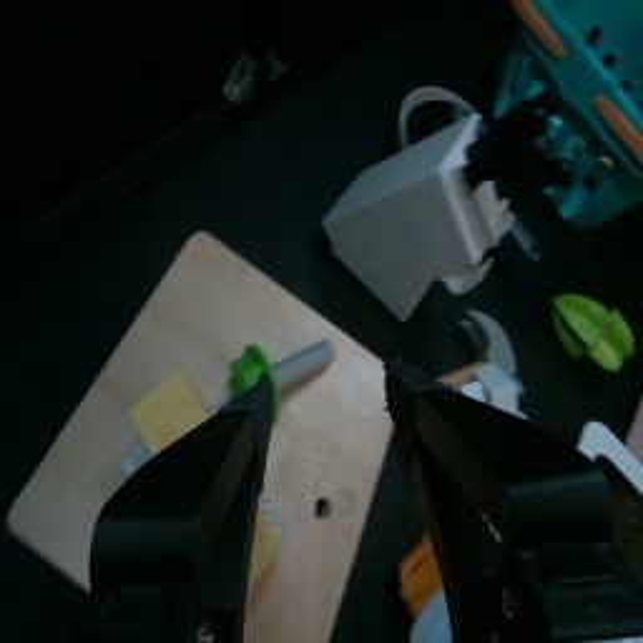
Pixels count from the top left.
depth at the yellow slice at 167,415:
22.0 centimetres
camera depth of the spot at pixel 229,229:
32.4 centimetres
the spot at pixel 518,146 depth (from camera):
20.5 centimetres
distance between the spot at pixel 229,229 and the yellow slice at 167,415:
14.2 centimetres
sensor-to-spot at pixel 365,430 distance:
26.5 centimetres
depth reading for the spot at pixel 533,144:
19.9 centimetres
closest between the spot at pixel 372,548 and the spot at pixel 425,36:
the spot at pixel 372,548
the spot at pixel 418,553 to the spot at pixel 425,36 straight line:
42.4 centimetres
